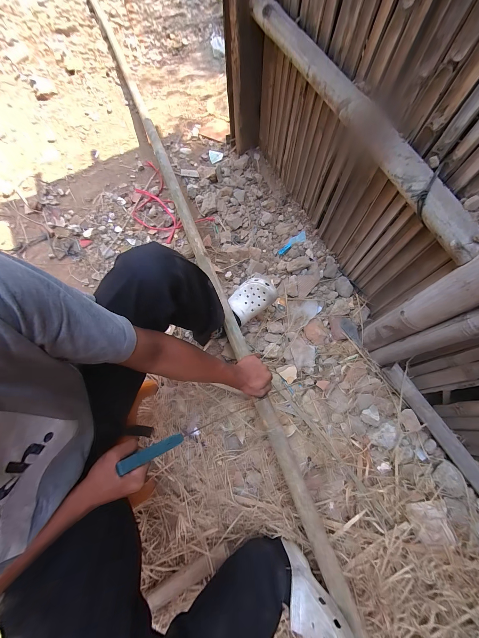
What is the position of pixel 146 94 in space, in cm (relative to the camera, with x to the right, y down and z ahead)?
(-43.5, -105.3, 109.3)

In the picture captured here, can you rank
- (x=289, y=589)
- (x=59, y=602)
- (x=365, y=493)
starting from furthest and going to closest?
(x=365, y=493) → (x=289, y=589) → (x=59, y=602)

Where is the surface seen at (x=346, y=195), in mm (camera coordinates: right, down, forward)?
(316, -365, 690)

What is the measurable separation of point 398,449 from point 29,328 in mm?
844

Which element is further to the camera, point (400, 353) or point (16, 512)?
point (400, 353)

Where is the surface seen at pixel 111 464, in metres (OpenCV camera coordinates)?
(-0.199, 0.226, 0.361)

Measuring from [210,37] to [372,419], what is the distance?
1873 millimetres

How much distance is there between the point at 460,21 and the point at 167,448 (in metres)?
0.804

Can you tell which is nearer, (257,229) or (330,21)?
(330,21)

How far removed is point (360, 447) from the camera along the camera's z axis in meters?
0.650

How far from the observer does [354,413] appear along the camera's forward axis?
2.263 ft

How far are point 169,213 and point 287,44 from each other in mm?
594

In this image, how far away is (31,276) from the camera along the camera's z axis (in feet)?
0.727

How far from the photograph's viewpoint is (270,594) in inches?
17.55

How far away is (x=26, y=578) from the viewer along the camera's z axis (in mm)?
342

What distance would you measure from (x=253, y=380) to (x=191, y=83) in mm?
1458

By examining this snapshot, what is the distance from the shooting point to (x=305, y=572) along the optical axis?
51.5 cm

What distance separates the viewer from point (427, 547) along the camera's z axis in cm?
54.9

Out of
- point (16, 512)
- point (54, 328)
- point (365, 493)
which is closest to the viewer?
point (54, 328)

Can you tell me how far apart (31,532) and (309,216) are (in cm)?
99.7

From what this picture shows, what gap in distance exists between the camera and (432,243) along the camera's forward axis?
514 mm

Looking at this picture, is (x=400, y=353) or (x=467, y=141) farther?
(x=400, y=353)

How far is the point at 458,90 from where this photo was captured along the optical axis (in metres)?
0.385
